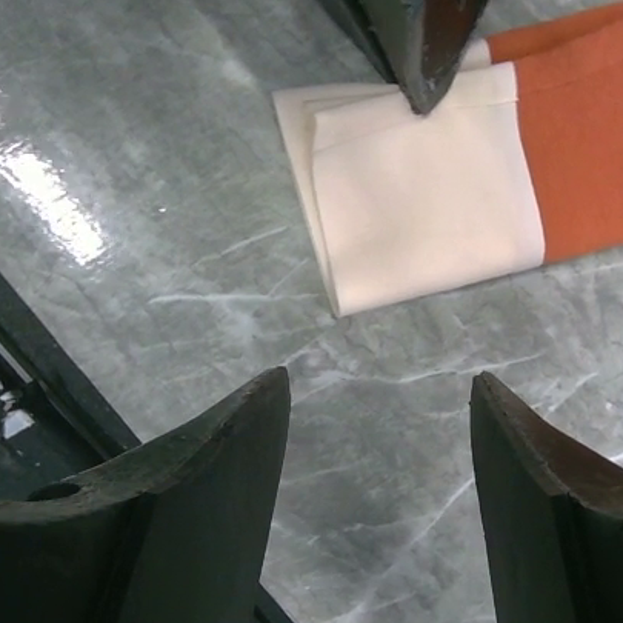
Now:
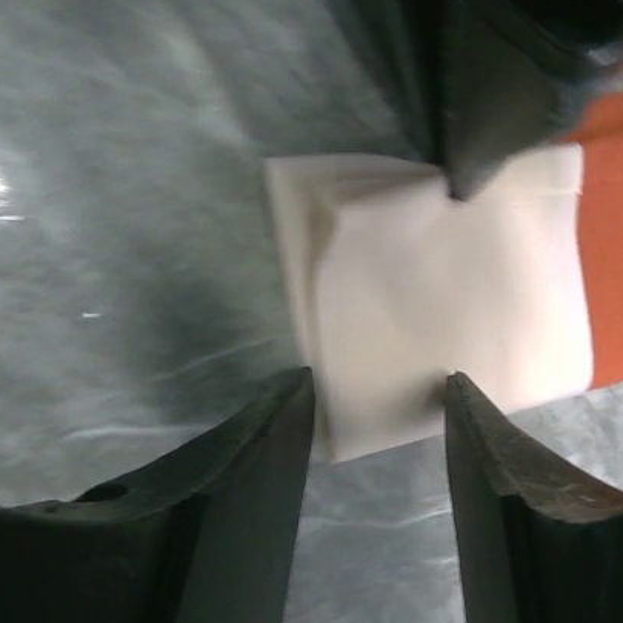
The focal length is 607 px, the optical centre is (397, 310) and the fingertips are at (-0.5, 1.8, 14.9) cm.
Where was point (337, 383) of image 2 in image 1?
[341, 260]
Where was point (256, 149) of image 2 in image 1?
[266, 88]
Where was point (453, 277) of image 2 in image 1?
[422, 173]
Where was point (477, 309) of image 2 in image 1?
[444, 198]
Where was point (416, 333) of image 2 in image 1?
[397, 218]
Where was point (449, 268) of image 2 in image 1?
[418, 166]
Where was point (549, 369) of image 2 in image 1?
[508, 245]
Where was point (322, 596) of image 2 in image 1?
[345, 438]
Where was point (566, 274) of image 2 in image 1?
[515, 167]
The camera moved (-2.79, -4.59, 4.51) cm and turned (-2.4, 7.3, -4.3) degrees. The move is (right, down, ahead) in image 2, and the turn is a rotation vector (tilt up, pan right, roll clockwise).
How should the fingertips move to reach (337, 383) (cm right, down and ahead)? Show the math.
Same point in image 1: (341, 260)
Lens distortion: small
Without the rotation = (341, 260) rotated by (2.4, -7.3, 4.3) degrees = (266, 226)
Parallax in y = 226 − 383 = -157 px
Pixels from centre = 226 − 310 = -84 px
Depth = (focal length × move down − pixels from centre × move ahead) / parallax = (607 × (-4.59) − (-84) × 4.51) / (-157) = (-2786.13 − (-378.84)) / (-157) = -2407.29 / (-157) = 15.3 cm
Right of the camera = (x − centre x) × depth / focal length = (337 − 397) × 15.3 / 607 = -1.5 cm
Down from the camera = (y − centre y) × depth / focal length = (383 − 310) × 15.3 / 607 = 1.8 cm
From the fingertips = (right, down, depth) − fingertips = (-1.5, 1.8, 15.3) − (-0.5, 1.8, 14.9) = (-1.0, 0.0, 0.4) cm
Would the fingertips close on that exact spot? yes
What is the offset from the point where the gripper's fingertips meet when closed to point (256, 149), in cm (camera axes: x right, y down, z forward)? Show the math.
Same point in image 1: (266, 88)
Lens distortion: small
Without the rotation = (266, 88) rotated by (2.4, -7.3, 4.3) degrees = (199, 37)
Parallax in y = 37 − 149 = -112 px
Pixels from centre = 37 − 310 = -273 px
Depth = (focal length × move down − pixels from centre × move ahead) / parallax = (607 × (-4.59) − (-273) × 4.51) / (-112) = (-2786.13 − (-1231.23)) / (-112) = -1554.9 / (-112) = 13.9 cm
Right of the camera = (x − centre x) × depth / focal length = (256 − 397) × 13.9 / 607 = -3.2 cm
Down from the camera = (y − centre y) × depth / focal length = (149 − 310) × 13.9 / 607 = -3.7 cm
From the fingertips = (right, down, depth) − fingertips = (-3.2, -3.7, 13.9) − (-0.5, 1.8, 14.9) = (-2.7, -5.5, -1.0) cm
Would the fingertips close on that exact spot? no
